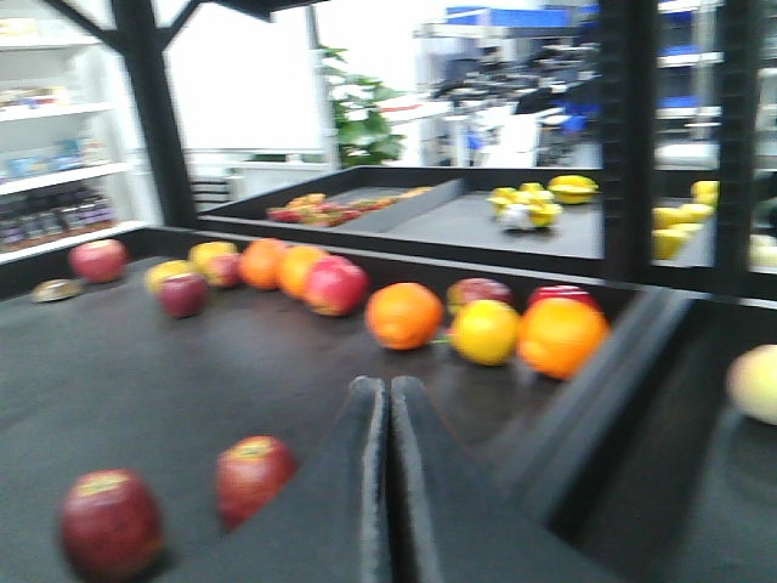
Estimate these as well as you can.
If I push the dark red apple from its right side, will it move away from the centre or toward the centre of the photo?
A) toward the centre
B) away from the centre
B)
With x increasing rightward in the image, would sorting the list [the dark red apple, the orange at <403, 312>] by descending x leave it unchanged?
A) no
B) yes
A)
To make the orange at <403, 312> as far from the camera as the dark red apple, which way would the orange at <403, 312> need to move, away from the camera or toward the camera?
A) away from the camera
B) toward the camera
A)
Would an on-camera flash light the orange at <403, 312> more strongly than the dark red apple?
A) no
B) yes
B)
